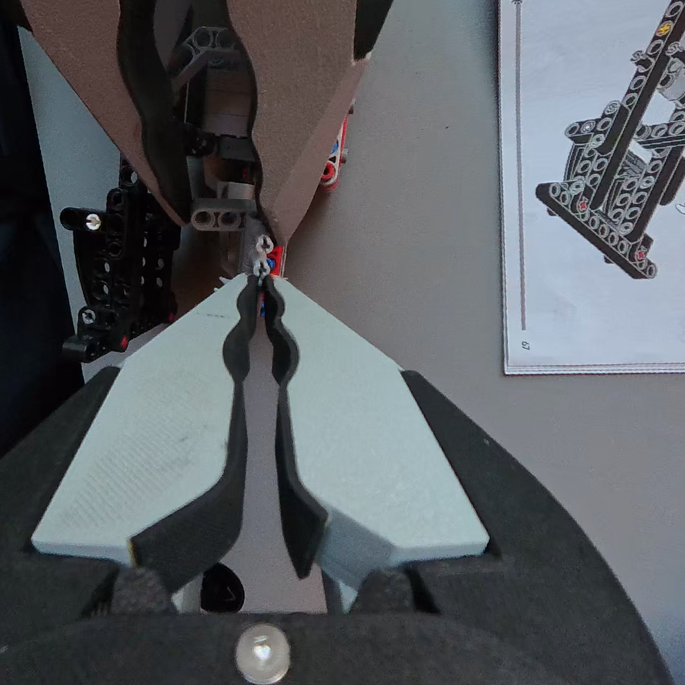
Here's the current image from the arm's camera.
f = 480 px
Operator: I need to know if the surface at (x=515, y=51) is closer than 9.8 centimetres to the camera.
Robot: No
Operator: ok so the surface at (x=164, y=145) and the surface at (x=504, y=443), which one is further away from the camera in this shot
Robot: The surface at (x=504, y=443)
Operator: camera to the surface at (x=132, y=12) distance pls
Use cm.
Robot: Approx. 8.9 centimetres
